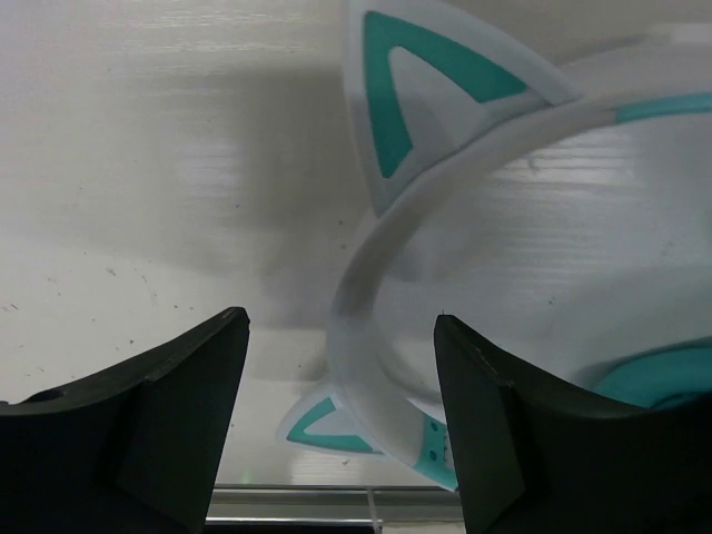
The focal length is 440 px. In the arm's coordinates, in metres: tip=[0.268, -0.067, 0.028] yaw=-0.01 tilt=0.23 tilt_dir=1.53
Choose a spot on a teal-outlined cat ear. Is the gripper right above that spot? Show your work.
Teal-outlined cat ear: at (434, 77)
Where the gripper would land: (338, 319)
Offset right in the image: about 0.022 m
Offset up in the image: about 0.081 m
Image right, in the arm's axes = (cos(yaw), sin(yaw)) = (cos(-0.01), sin(-0.01)) = (1.000, -0.010)
Image up, in the arm's axes = (-sin(yaw), cos(yaw)) = (0.010, 1.000)
Move = offset right * image right + offset up * image up = 0.022 * (1.000, -0.010) + 0.081 * (0.010, 1.000) = (0.023, 0.081) m
Target = tip + move = (0.268, -0.067) + (0.023, 0.081) = (0.291, 0.014) m
Length of the move = sqrt(0.023^2 + 0.081^2) = 0.084 m
Lined up (within 0.02 m)? 0.084 >= 0.02, so no
